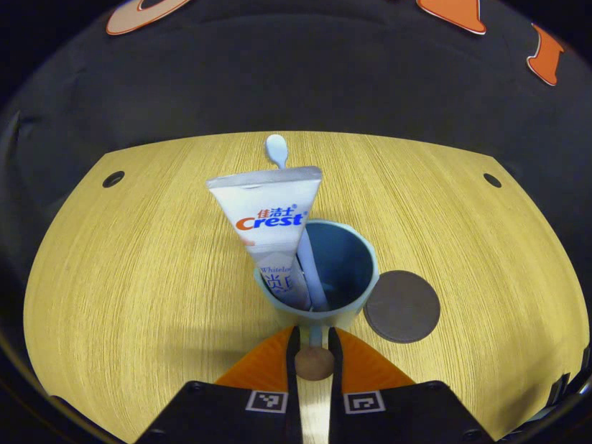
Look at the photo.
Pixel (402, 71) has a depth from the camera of 31.7 centimeters.
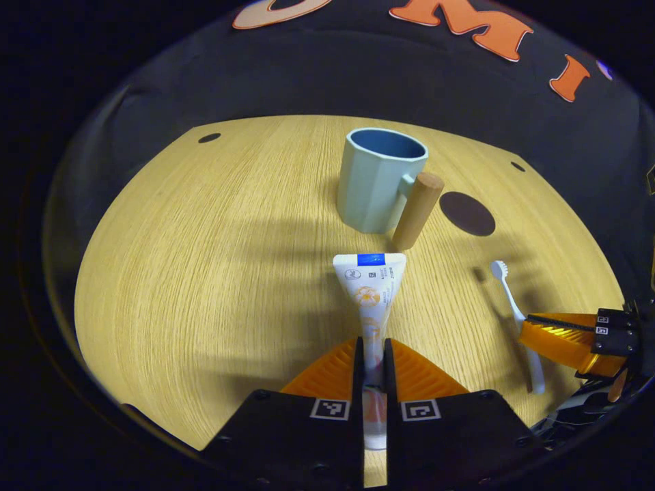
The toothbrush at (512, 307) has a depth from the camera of 15.9 centimeters.
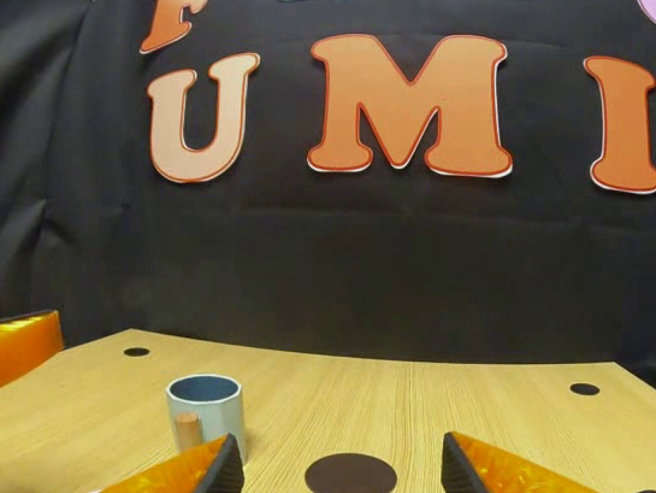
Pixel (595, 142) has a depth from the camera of 54.8 centimeters.
